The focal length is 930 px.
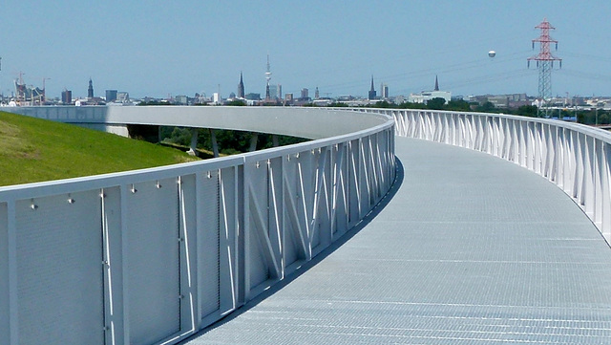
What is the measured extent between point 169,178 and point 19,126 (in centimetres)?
3468

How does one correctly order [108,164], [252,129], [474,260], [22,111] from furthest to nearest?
1. [22,111]
2. [252,129]
3. [108,164]
4. [474,260]

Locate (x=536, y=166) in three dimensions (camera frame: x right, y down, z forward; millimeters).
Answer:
(4815, -120, 19359)

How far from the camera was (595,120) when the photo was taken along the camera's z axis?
83.6 feet

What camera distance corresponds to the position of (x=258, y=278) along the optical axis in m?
8.26

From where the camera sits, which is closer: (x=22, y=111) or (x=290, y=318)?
(x=290, y=318)

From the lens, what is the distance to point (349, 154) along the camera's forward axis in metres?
12.2

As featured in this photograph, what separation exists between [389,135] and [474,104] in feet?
91.5

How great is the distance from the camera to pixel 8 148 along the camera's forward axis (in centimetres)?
3378

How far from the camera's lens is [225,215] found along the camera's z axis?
24.1ft

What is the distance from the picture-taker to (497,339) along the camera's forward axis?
6.55 metres

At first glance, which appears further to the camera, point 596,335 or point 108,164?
point 108,164

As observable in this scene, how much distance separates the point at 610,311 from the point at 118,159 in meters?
35.3

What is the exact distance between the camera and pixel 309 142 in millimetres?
9695

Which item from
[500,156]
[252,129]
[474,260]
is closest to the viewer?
[474,260]

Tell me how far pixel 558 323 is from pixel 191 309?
8.97 ft

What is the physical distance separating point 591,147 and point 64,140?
105ft

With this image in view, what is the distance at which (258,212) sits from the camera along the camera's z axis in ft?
26.1

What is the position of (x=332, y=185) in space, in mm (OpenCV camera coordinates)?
(318, 156, 10844)

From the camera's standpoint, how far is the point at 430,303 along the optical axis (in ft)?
25.2

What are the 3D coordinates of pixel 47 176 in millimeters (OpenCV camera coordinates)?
(-8645, 128, 31031)

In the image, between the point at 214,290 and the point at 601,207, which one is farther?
the point at 601,207

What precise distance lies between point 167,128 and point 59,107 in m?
12.8
